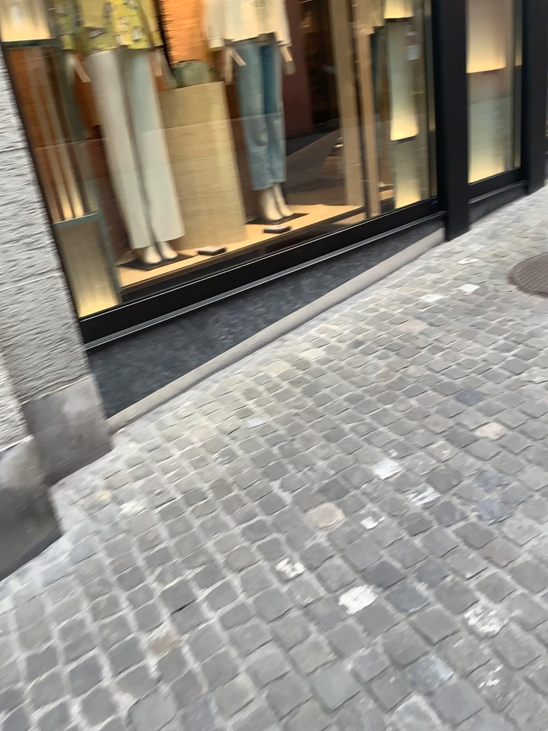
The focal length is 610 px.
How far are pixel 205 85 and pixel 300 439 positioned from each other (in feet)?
6.82

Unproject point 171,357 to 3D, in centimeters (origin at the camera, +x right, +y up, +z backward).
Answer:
(-48, 0, -286)

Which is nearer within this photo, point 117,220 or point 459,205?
point 117,220

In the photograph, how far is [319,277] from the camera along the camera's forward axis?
3402mm

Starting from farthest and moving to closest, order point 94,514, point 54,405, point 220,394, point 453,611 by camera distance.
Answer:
point 220,394 > point 54,405 > point 94,514 > point 453,611

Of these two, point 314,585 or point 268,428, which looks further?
point 268,428

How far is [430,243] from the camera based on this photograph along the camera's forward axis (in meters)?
4.04

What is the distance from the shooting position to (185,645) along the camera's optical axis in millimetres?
1664

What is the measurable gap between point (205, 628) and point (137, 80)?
8.46ft

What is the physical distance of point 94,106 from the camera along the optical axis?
9.66 ft

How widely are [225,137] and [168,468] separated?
6.32 ft

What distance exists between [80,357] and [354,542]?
1290 mm

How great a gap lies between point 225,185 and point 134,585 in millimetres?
2307

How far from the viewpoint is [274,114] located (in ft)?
12.7

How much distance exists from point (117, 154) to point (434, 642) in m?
2.61

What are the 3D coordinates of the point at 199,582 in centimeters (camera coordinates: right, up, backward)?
(-22, -69, -185)

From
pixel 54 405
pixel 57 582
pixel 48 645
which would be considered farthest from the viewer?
pixel 54 405

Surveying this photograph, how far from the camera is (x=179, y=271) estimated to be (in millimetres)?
2906

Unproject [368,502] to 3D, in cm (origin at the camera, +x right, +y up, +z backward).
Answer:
(32, -49, -203)

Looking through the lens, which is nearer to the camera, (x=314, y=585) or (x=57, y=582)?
(x=314, y=585)

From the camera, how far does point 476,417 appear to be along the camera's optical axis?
7.62 feet

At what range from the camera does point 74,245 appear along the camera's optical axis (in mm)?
2363

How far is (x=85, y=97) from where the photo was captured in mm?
2740
